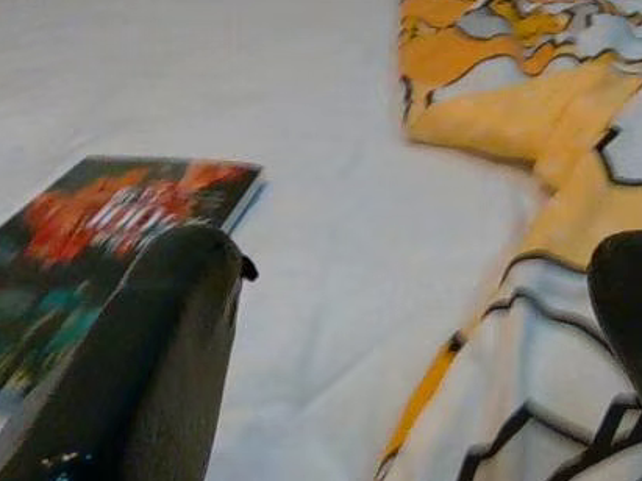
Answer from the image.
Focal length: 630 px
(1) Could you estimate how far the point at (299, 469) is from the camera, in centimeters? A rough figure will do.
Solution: approximately 26 centimeters
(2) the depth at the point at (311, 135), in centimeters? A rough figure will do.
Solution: approximately 46 centimeters
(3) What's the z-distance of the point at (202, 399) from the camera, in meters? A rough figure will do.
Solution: approximately 0.08 meters
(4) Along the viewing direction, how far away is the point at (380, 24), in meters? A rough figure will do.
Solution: approximately 0.67 meters
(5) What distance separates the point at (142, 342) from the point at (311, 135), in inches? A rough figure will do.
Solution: approximately 16 inches
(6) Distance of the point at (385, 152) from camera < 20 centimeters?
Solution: no
